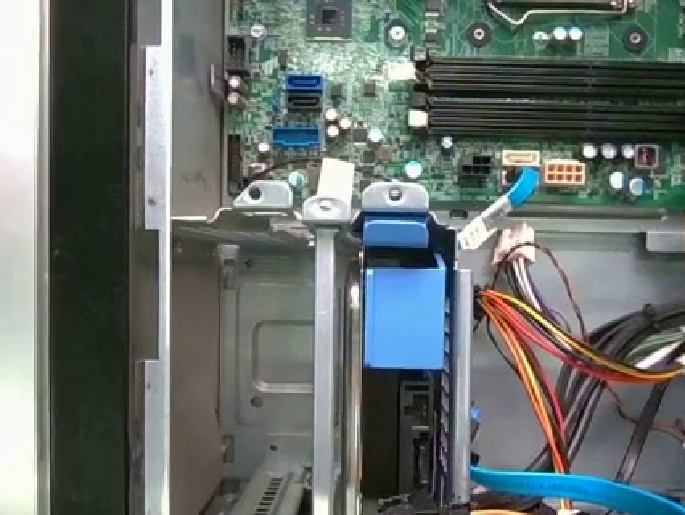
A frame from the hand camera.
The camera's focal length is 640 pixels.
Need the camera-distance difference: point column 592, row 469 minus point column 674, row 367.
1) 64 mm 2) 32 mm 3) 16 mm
1)
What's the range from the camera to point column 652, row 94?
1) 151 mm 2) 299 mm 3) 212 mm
2)
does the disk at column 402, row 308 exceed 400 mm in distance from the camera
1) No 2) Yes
1)
